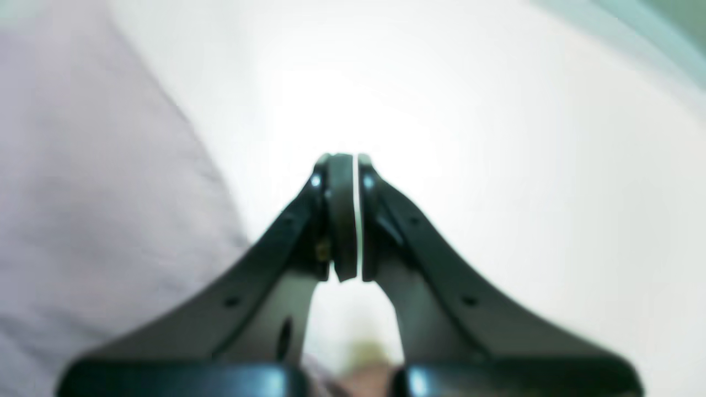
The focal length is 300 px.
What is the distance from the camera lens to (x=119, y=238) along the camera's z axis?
0.168 metres

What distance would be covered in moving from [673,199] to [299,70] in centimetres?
28.8

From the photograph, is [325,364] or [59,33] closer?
[325,364]

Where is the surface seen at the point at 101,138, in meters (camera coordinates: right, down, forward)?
(-0.159, -0.038, 0.188)

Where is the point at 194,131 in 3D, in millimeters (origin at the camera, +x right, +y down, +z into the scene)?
(-104, -44, 196)

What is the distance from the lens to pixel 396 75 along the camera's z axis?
23.2cm

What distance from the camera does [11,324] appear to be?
0.144m

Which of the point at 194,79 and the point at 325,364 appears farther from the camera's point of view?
the point at 194,79

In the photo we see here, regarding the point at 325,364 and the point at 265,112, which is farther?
the point at 265,112

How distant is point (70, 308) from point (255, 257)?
150 mm

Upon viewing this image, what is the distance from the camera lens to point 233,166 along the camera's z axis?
7.55 inches

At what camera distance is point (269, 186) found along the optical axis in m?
0.188

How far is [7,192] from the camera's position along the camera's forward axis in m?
0.169

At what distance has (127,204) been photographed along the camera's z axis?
0.176 meters

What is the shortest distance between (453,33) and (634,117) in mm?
160

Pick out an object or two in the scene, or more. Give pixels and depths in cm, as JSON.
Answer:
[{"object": "t-shirt", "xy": [83, 192], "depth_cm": 17.4}]

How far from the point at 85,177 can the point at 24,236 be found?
0.042 meters

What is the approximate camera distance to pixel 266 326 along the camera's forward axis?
2.40 inches
